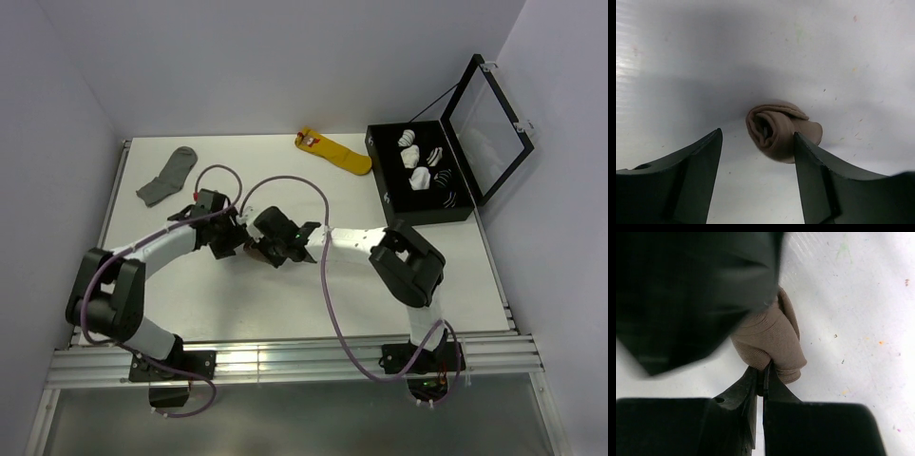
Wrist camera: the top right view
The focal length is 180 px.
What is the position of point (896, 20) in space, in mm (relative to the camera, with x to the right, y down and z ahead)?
(144, -102, 198)

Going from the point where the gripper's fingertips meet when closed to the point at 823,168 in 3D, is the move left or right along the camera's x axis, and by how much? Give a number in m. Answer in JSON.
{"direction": "right", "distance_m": 0.031}

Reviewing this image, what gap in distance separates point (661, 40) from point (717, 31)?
3.8cm

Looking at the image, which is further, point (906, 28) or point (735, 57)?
point (906, 28)

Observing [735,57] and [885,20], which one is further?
[885,20]

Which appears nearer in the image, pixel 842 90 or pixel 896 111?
pixel 842 90

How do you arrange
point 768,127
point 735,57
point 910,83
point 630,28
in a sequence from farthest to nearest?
point 910,83 > point 768,127 > point 735,57 > point 630,28

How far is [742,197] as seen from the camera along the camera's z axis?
0.240 metres

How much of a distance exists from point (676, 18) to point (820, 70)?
0.451ft

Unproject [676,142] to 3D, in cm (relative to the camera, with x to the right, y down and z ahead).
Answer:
(-7.8, 2.6, 16.1)

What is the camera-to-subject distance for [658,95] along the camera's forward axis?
0.445ft

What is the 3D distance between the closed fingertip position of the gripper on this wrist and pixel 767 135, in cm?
1.9

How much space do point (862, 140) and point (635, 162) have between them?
0.310 meters

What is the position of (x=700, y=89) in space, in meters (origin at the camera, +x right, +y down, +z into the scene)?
(-0.052, -0.019, 0.147)

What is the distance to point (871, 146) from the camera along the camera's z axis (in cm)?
32.4

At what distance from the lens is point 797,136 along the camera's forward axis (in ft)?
0.439

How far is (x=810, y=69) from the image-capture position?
0.599 feet

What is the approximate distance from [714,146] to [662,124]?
54 millimetres

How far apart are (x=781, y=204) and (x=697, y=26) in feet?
0.912

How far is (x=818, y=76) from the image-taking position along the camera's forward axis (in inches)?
7.56

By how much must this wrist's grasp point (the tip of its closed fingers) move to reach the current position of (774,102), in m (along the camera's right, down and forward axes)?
(0.016, -0.028, 0.036)

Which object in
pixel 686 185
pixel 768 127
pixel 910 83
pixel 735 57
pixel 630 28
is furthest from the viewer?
pixel 910 83

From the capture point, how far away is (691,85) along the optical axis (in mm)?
142

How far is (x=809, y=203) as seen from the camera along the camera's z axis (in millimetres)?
96

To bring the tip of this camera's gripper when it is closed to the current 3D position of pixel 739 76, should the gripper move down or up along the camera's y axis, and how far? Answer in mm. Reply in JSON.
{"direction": "up", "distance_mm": 49}

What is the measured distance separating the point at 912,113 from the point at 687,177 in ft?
1.278

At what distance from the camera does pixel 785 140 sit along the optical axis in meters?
0.157
